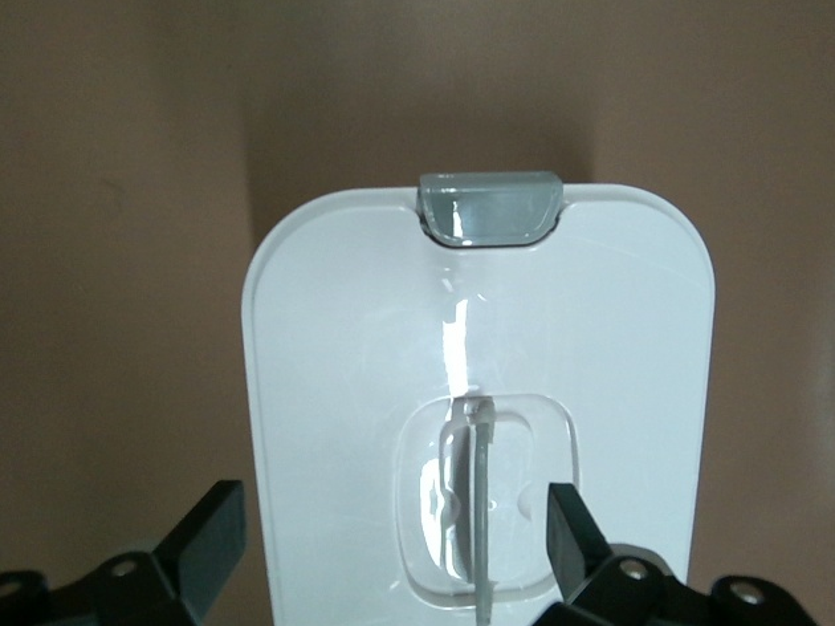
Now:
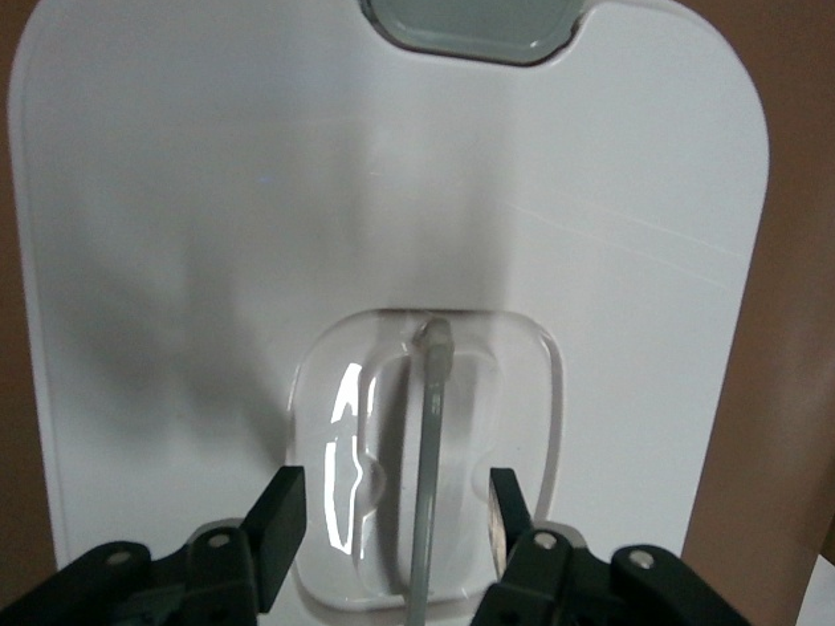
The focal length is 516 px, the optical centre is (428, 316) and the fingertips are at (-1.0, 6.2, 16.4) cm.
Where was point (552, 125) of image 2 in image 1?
[550, 277]
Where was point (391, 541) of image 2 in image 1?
[467, 547]
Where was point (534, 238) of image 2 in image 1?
[546, 347]
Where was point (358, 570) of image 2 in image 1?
[446, 566]
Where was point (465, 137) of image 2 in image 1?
[495, 292]
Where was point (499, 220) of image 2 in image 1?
[521, 339]
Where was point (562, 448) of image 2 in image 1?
[581, 480]
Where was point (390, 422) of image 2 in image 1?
[460, 468]
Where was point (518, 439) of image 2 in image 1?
[549, 474]
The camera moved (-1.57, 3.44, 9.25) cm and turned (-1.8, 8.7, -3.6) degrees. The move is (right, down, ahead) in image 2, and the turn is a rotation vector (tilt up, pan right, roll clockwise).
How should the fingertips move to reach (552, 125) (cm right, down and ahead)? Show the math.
Match in image 1: (550, 277)
Lens distortion: small
Without the rotation = (550, 277) rotated by (1.8, -8.7, 3.6) degrees = (472, 267)
Parallax in y = 267 - 125 = 142 px
Pixels from centre = 267 - 316 = -49 px
Depth = (focal length * move down - pixels from centre * move ahead) / parallax = (516 * 3.44 - (-49) * 9.25) / 142 = (1775.04 - (-453.25)) / 142 = 2228.29 / 142 = 15.7 cm
Right of the camera = (x - centre x) * depth / focal length = (552 - 428) * 15.7 / 516 = 3.8 cm
Down from the camera = (y - centre y) * depth / focal length = (125 - 316) * 15.7 / 516 = -5.8 cm
Offset = (right, down, depth) - fingertips = (3.8, -5.8, 15.7) - (-1.0, 6.2, 16.4) = (4.8, -12.0, -0.7) cm
Between the fingers? no
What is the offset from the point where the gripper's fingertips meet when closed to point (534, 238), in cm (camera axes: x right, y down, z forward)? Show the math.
Match in image 1: (546, 347)
Lens distortion: small
Without the rotation = (546, 347) rotated by (1.8, -8.7, 3.6) degrees = (464, 335)
Parallax in y = 335 - 238 = 97 px
Pixels from centre = 335 - 316 = 19 px
Depth = (focal length * move down - pixels from centre * move ahead) / parallax = (516 * 3.44 - 19 * 9.25) / 97 = (1775.04 - 175.75) / 97 = 1599.29 / 97 = 16.5 cm
Right of the camera = (x - centre x) * depth / focal length = (534 - 428) * 16.5 / 516 = 3.4 cm
Down from the camera = (y - centre y) * depth / focal length = (238 - 316) * 16.5 / 516 = -2.5 cm
Offset = (right, down, depth) - fingertips = (3.4, -2.5, 16.5) - (-1.0, 6.2, 16.4) = (4.4, -8.7, 0.1) cm
Between the fingers? no
